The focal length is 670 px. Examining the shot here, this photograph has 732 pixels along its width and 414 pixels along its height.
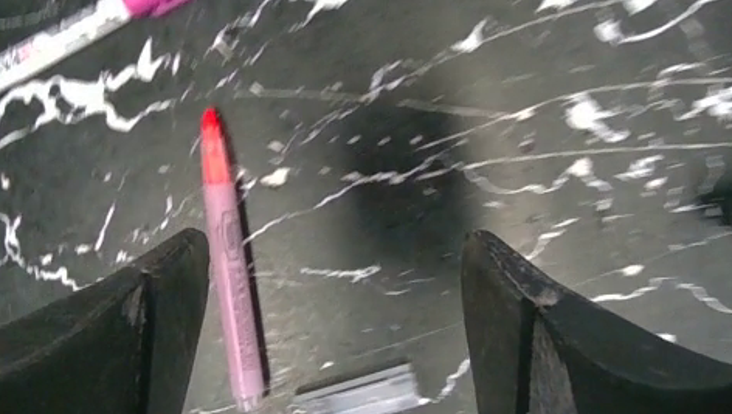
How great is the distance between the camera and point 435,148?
0.234 metres

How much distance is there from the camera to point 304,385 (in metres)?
0.247

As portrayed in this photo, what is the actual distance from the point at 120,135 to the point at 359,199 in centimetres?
9.0

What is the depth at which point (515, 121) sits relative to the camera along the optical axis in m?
0.231

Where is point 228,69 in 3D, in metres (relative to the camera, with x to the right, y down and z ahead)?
(-0.049, -0.049, 0.237)

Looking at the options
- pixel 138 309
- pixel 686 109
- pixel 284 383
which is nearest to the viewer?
pixel 138 309

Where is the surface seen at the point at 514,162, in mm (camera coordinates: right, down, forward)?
(51, -16, 233)

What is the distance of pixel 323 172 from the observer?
238 mm

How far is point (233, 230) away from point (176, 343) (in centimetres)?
11.9

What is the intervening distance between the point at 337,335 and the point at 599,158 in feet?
0.363

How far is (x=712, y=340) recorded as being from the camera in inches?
9.24

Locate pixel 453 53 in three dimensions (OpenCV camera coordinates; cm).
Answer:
(3.0, -5.3, 23.0)

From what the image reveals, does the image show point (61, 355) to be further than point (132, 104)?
No

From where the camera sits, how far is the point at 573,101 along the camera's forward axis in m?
0.229

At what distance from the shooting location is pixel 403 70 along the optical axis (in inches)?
9.14

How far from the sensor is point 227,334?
9.65 inches

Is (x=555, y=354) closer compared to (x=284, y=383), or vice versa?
(x=555, y=354)

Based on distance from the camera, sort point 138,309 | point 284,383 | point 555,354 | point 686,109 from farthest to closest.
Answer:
point 284,383
point 686,109
point 138,309
point 555,354

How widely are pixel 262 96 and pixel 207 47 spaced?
0.027 meters

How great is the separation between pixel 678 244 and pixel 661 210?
0.013 metres

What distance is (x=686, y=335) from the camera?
23.5 cm

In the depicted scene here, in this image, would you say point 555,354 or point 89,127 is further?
point 89,127

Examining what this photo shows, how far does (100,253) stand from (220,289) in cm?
4.7
